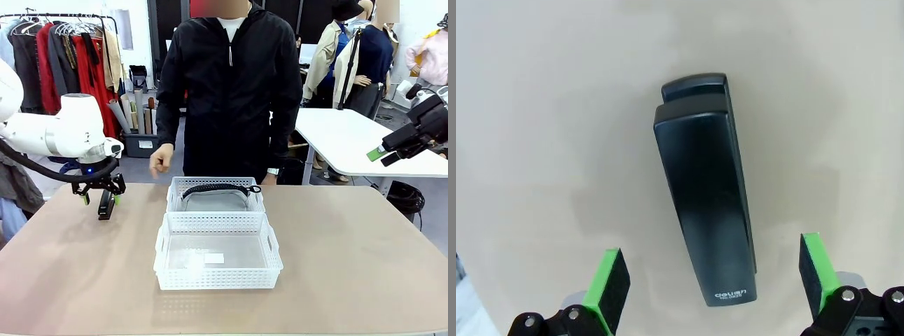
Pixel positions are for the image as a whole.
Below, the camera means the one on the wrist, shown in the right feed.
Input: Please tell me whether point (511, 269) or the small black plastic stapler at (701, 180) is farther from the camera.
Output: point (511, 269)
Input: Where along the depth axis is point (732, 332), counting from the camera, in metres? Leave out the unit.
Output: 0.213
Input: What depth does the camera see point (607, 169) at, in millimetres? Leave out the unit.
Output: 176
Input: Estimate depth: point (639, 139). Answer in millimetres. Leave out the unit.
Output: 168
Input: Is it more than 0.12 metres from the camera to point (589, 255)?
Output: Yes.
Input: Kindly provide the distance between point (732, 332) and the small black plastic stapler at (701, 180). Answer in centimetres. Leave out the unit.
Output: 15.6
